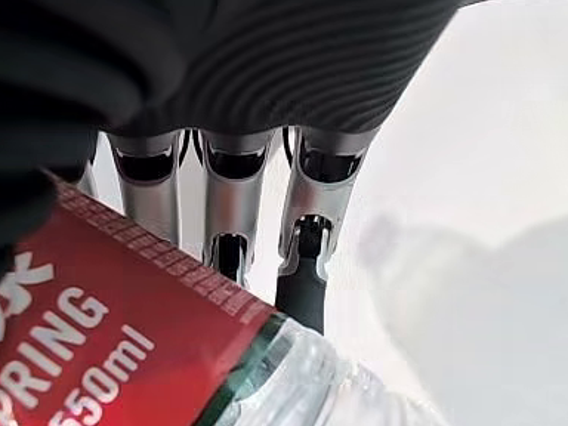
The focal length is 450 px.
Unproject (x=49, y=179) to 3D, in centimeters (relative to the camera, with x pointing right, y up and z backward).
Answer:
(-3.1, 0.5, -5.7)

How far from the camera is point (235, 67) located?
0.073 metres

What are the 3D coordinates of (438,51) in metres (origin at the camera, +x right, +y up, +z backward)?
(0.075, 0.079, -0.256)

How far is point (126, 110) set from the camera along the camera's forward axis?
0.061 meters

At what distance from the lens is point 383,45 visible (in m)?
0.077

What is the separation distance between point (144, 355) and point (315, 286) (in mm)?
80

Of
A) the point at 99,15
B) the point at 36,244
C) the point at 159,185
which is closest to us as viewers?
the point at 99,15

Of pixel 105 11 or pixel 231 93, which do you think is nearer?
pixel 105 11

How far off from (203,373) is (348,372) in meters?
0.024

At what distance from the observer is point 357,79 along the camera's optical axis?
0.083 metres

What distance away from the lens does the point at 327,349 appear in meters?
0.075

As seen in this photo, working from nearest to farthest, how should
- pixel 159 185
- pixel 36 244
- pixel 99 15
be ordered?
pixel 99 15
pixel 36 244
pixel 159 185

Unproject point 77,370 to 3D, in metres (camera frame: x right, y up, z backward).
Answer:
(-0.030, -0.023, -0.060)

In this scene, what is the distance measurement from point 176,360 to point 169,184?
0.077m

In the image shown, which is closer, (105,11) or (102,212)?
(105,11)

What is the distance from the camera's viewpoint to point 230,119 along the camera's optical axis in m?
0.088

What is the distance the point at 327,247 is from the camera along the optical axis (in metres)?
0.138

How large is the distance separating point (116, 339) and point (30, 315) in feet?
0.047

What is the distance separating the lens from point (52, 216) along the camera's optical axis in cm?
7.3

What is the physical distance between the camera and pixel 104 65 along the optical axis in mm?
52

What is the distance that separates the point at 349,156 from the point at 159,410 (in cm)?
8.0

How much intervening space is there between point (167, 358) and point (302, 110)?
2.06 inches

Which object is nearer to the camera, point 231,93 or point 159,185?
point 231,93
